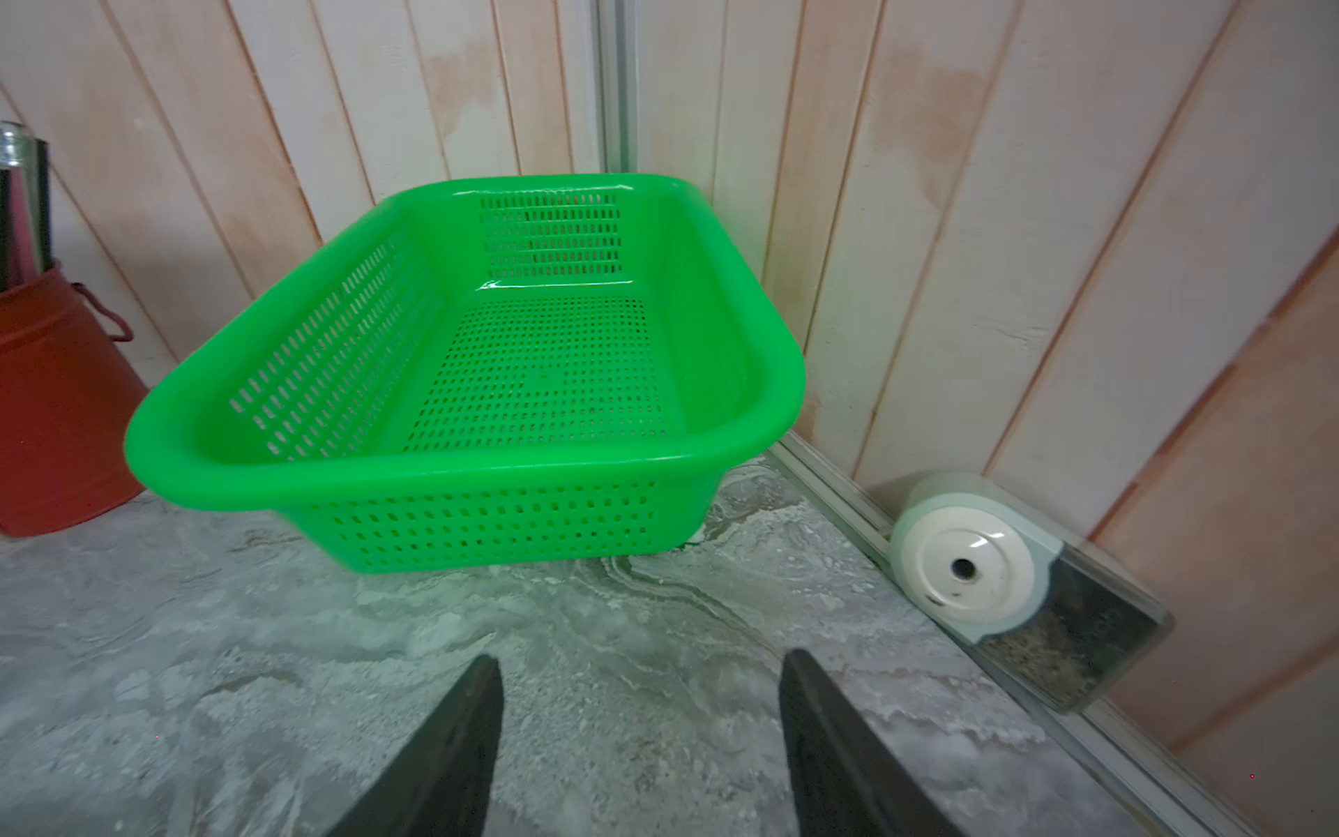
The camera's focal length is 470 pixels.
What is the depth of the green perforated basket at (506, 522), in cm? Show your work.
True span ≈ 26.9 cm
Edges: (146, 398), (799, 348)
Span in pixels = √((799 − 146)² + (398 − 348)²) = 655 px
Distance from the camera = focal length × true span / span in pixels = 470 × 26.9 / 655 = 19.3 cm
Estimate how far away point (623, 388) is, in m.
0.348
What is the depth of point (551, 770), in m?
0.174
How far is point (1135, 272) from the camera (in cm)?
18.4
